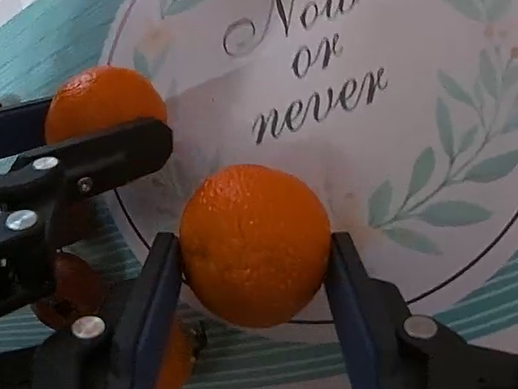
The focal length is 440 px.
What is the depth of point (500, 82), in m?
0.13
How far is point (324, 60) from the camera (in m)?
0.16
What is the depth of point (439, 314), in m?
0.12
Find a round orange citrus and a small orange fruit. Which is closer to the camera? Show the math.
Round orange citrus: pixel (101, 98), depth ≈ 14.2 cm
Small orange fruit: pixel (252, 226), depth ≈ 10.2 cm
Comparison: 10.2 < 14.2
Closer to the camera: small orange fruit
